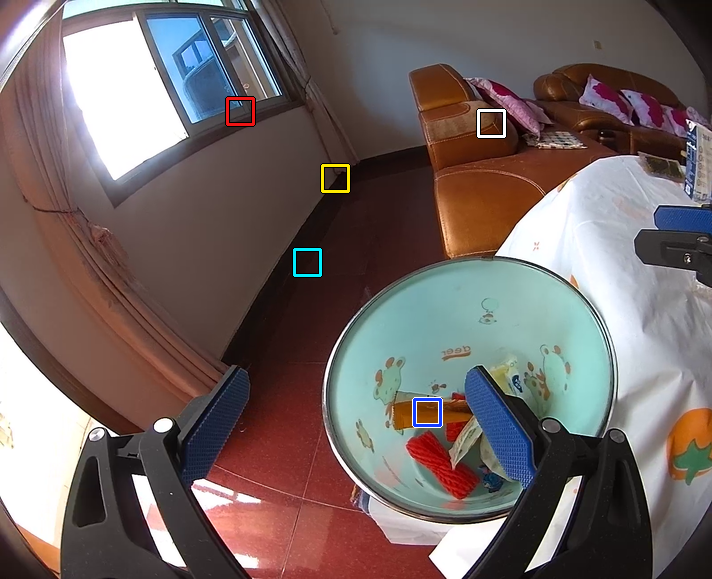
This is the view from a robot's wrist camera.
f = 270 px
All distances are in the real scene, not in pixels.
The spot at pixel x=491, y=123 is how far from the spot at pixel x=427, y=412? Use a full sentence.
The distance of the spot at pixel x=427, y=412 from the spot at pixel x=491, y=123 is about 1145 mm.
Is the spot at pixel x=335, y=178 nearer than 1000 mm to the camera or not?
No
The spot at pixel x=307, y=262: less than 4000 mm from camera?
Yes
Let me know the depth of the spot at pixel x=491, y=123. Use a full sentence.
The distance between the camera and the spot at pixel x=491, y=123 comes out to 887 mm.
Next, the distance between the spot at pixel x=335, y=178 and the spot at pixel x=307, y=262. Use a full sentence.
A string stretched from the spot at pixel x=335, y=178 to the spot at pixel x=307, y=262 would measure 1086 mm.
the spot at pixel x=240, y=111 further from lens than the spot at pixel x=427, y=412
Yes
